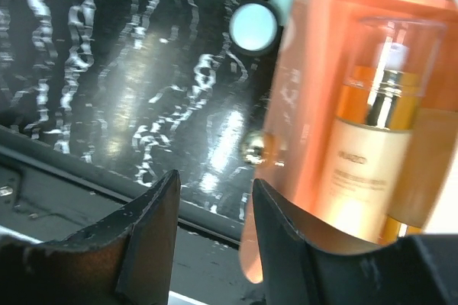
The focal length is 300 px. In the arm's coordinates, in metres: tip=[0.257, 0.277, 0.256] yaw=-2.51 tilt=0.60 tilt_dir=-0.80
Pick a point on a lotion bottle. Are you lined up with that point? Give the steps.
Lotion bottle: at (374, 164)
Spot straight below the gripper: (232, 109)
Gap right in the picture ≈ 0.084 m
Gap up in the picture ≈ 0.008 m, ignoring height (the point only appears below the landing spot because of the viewpoint)
Picture right, in the arm's axes = (cos(yaw), sin(yaw)) = (cos(-2.51), sin(-2.51)) = (-0.807, -0.590)
Picture up, in the arm's axes = (-sin(yaw), cos(yaw)) = (0.590, -0.807)
Move = gap right * picture right + gap up * picture up = 0.084 * (-0.807, -0.590) + 0.008 * (0.590, -0.807) = (-0.063, -0.056) m
New position = tip + move = (0.257, 0.277) + (-0.063, -0.056) = (0.194, 0.221) m
Length of the move = sqrt((-0.063)^2 + (-0.056)^2) = 0.084 m
Lined up (within 0.02 m)? 0.084 >= 0.02, so no
